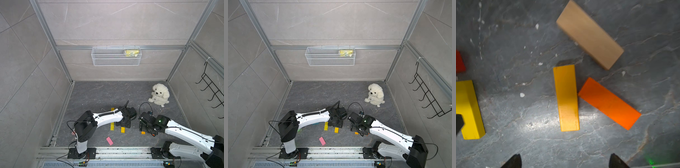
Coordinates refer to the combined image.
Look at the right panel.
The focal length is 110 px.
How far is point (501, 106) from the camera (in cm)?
18.6
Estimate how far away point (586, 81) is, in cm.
15.4
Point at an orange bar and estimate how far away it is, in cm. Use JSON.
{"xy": [609, 102], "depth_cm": 15.7}
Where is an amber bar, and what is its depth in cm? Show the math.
Position in the image: (567, 98)
Edge pixels: (563, 66), (570, 131)
Size in the image = sqrt((570 - 563)^2 + (131 - 66)^2) = 65 px
Real size ≈ 9.1 cm
Distance = focal length * real size / size in the image = 110 * 9.1 / 65 = 15.4 cm
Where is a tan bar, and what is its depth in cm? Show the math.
Position in the image: (589, 33)
Edge pixels: (563, 10), (615, 61)
Size in the image = sqrt((615 - 563)^2 + (61 - 10)^2) = 73 px
Real size ≈ 9.0 cm
Distance = focal length * real size / size in the image = 110 * 9.0 / 73 = 13.6 cm
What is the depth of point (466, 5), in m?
0.157
